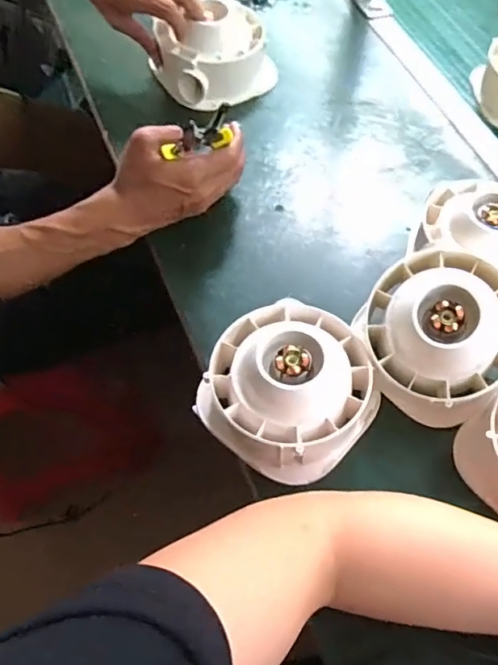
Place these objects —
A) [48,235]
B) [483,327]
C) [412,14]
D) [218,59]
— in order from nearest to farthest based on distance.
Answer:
[483,327], [48,235], [218,59], [412,14]

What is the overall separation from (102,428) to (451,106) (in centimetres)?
83.9

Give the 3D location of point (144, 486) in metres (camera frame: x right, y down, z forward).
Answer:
(-0.223, 0.342, 1.132)

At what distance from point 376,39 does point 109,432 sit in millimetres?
834

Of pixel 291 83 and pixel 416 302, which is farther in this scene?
pixel 291 83

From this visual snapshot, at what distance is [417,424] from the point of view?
426 millimetres

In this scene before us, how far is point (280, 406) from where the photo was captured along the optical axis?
38.5cm

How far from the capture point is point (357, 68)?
71.5 centimetres

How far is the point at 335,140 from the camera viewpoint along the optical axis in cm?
63.7

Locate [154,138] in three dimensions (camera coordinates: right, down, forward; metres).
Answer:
(-0.078, -0.168, 0.495)

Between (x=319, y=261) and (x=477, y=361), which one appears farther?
(x=319, y=261)

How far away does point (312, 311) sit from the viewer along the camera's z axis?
443 millimetres

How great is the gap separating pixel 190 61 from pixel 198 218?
20.8 cm

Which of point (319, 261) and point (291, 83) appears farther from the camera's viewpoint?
point (291, 83)

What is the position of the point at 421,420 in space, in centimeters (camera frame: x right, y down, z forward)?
(15.2, 7.7, 42.3)

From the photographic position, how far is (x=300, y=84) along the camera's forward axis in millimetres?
693

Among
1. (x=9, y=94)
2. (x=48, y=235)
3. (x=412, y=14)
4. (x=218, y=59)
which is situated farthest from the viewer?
(x=9, y=94)

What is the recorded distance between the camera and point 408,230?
54.8cm

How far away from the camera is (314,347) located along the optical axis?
396 mm

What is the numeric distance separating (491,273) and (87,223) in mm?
368

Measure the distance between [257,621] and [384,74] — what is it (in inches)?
26.95

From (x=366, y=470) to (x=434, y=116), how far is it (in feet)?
1.538

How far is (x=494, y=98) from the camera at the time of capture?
25.39 inches
